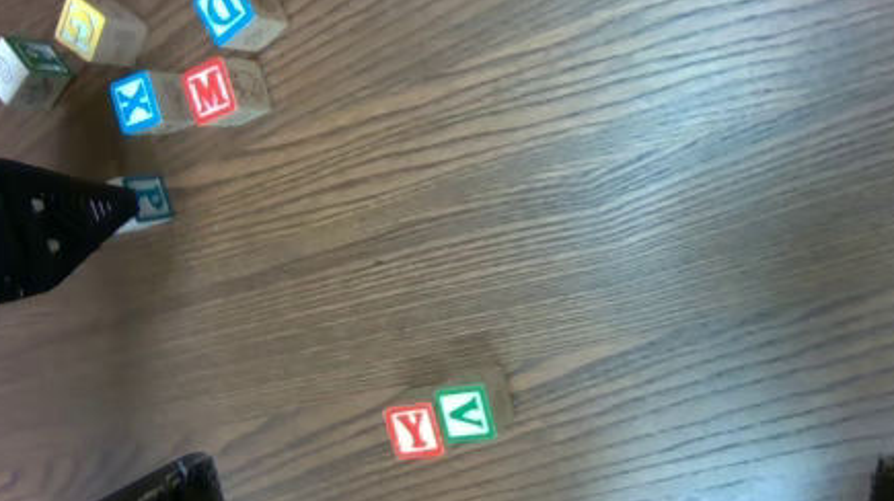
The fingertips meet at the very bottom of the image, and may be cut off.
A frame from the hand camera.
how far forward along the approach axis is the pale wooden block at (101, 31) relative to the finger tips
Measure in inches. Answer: 12.6 inches
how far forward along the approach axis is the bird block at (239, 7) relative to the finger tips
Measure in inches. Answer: 11.6 inches
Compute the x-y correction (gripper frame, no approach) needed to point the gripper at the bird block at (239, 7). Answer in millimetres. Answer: Left 160 millimetres and up 42 millimetres
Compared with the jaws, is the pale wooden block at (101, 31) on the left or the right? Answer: Left
